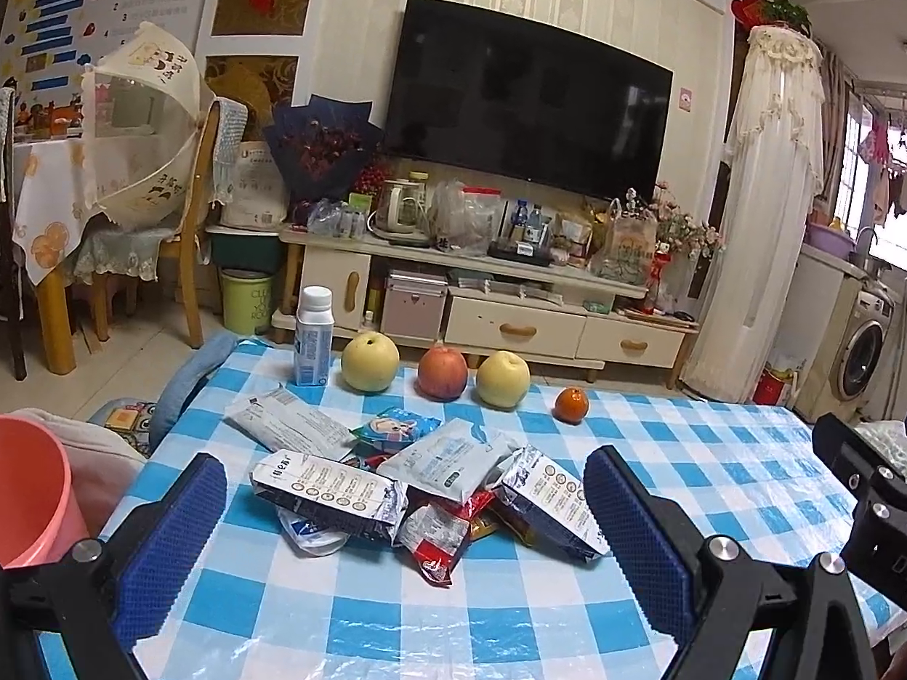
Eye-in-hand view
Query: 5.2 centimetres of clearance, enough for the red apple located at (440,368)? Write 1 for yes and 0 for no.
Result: 0
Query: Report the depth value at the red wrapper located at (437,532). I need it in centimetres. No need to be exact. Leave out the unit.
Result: 37
